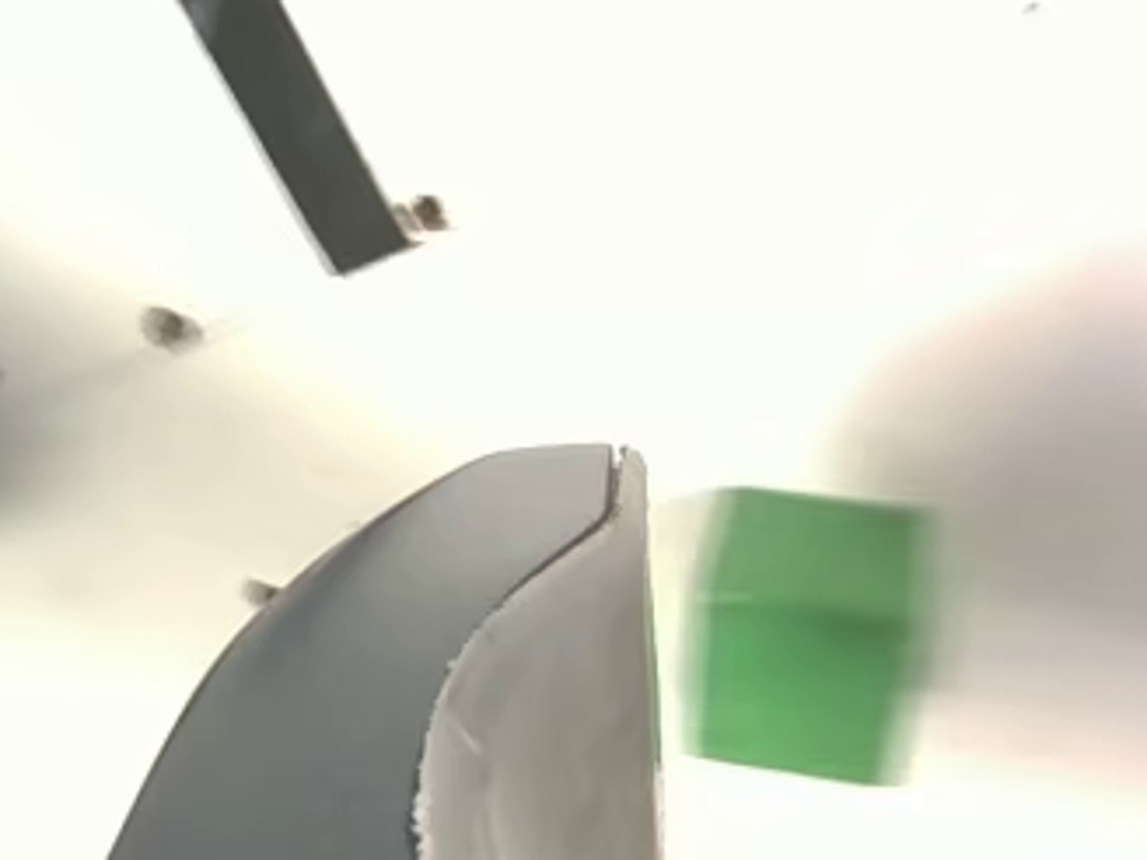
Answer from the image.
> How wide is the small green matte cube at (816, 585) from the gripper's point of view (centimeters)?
4
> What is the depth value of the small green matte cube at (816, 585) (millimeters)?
245
